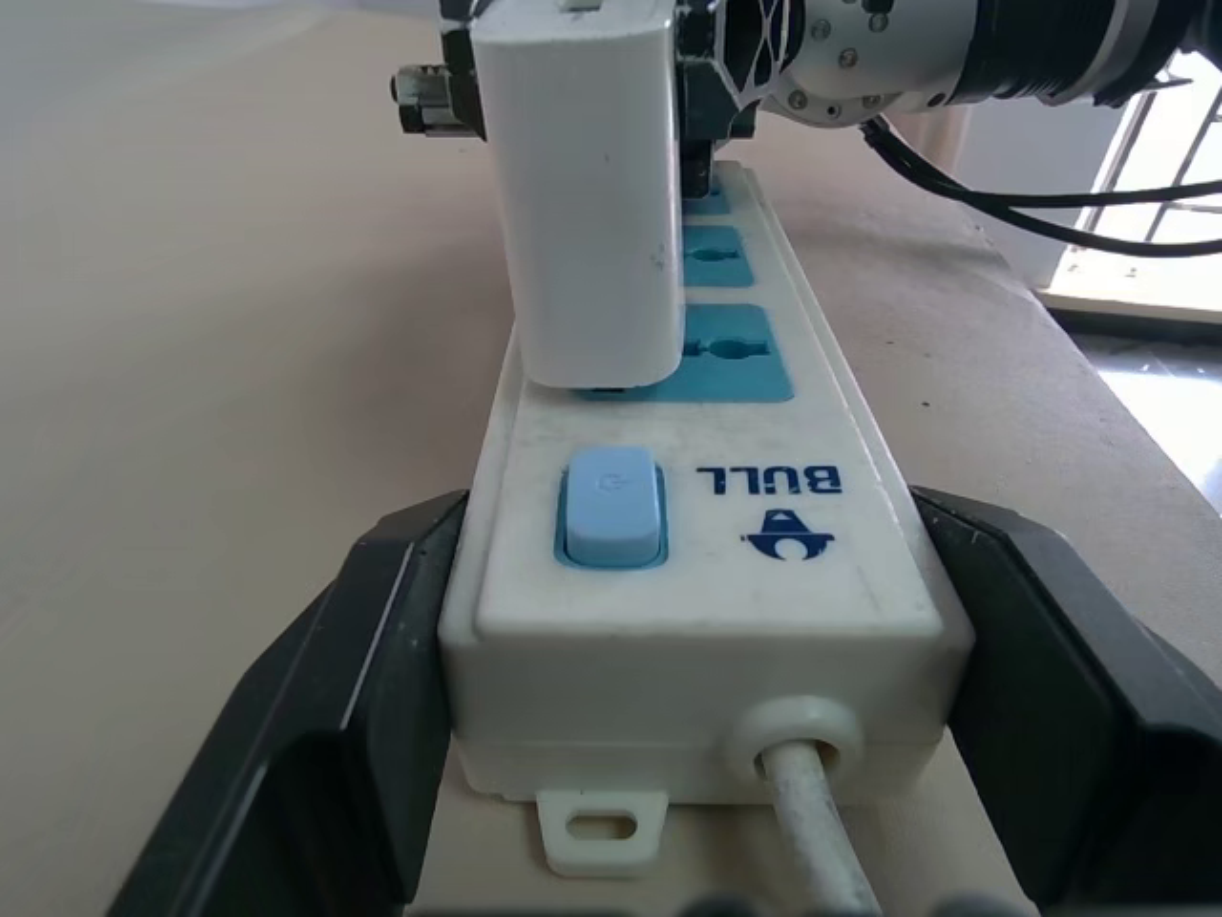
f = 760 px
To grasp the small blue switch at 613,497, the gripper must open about 1.1 centimetres.
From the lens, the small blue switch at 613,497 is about 8.8 centimetres away.
